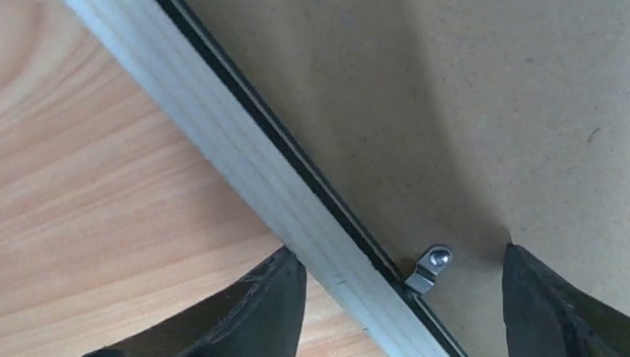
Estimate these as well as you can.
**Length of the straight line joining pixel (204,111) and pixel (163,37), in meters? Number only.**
0.017

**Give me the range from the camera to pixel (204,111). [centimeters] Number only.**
12.2

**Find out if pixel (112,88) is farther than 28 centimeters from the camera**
no

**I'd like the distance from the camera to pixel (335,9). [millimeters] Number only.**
123

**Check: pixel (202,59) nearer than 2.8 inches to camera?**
no

